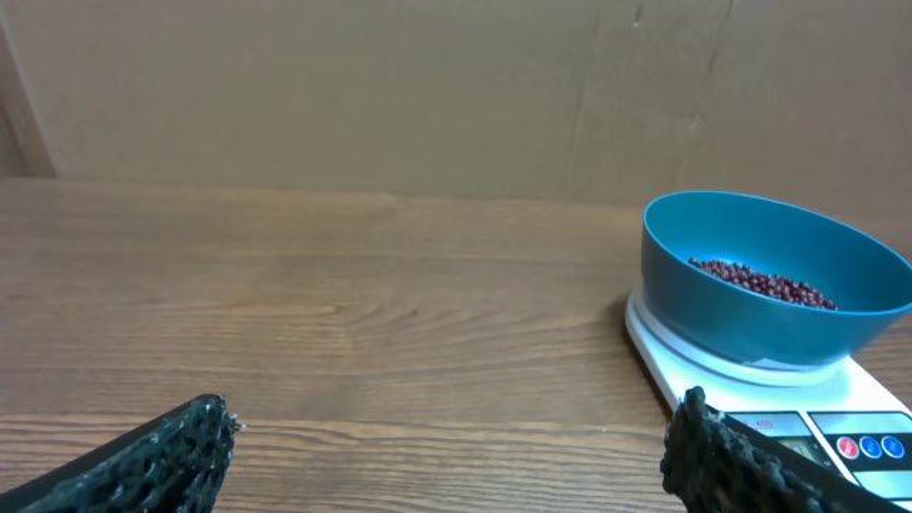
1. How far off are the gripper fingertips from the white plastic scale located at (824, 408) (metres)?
0.319 meters
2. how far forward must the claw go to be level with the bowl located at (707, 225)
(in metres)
0.299 meters
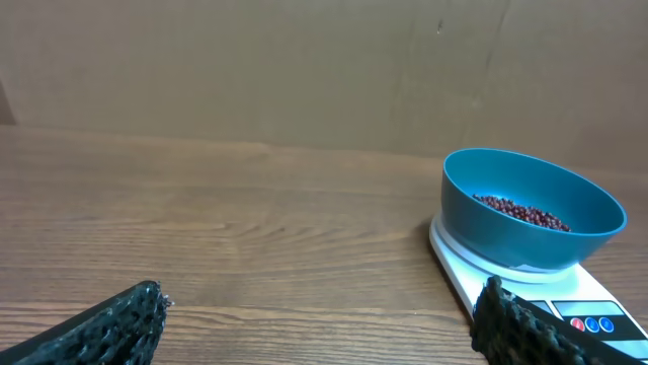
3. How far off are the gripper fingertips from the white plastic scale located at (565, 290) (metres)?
0.336 meters
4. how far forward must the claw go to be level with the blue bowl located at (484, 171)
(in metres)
0.307 meters
